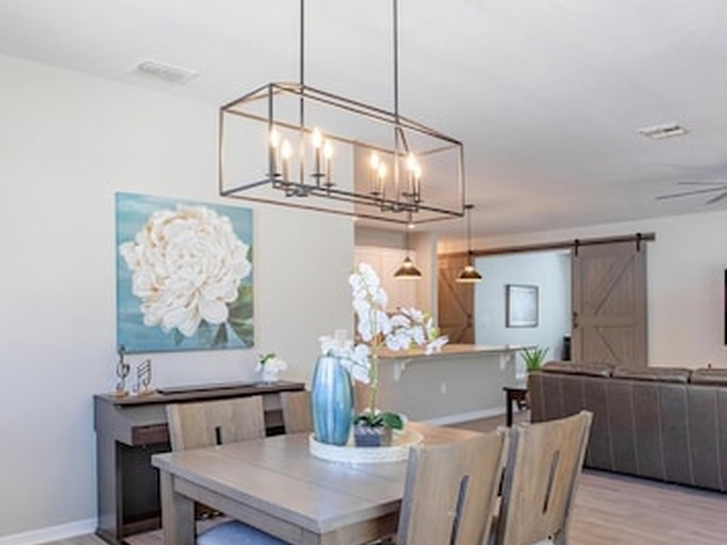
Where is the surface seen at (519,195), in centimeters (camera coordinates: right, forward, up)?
(167, 731, 81)

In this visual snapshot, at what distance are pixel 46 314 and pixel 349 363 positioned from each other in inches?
79.7

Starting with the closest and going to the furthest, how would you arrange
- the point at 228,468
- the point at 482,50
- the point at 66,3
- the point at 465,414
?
1. the point at 228,468
2. the point at 66,3
3. the point at 482,50
4. the point at 465,414

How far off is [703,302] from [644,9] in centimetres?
641

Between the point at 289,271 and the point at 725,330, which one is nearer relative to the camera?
the point at 289,271

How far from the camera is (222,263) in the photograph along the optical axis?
4209mm

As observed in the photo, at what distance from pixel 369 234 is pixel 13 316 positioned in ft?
20.5

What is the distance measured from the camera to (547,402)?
17.0 feet

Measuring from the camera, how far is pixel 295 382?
447 cm

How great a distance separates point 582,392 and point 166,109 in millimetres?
3555

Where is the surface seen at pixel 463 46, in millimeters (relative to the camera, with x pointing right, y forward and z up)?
(503, 3472, 1139)

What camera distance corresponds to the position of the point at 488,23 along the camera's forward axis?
3.22 m

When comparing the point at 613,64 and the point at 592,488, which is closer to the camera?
the point at 613,64

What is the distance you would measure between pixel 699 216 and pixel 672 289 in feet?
3.21

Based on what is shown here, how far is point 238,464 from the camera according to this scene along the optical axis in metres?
2.24

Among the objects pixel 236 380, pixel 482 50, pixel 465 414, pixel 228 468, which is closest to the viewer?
pixel 228 468

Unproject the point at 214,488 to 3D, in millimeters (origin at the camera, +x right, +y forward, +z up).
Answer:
(-478, 2033, -691)

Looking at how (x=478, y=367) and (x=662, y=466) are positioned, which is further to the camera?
(x=478, y=367)

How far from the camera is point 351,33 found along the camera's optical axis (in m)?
3.31

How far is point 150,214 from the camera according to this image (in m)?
3.95

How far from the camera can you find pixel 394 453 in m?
2.29

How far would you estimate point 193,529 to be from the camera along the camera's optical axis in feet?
7.45

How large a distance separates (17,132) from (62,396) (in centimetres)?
145
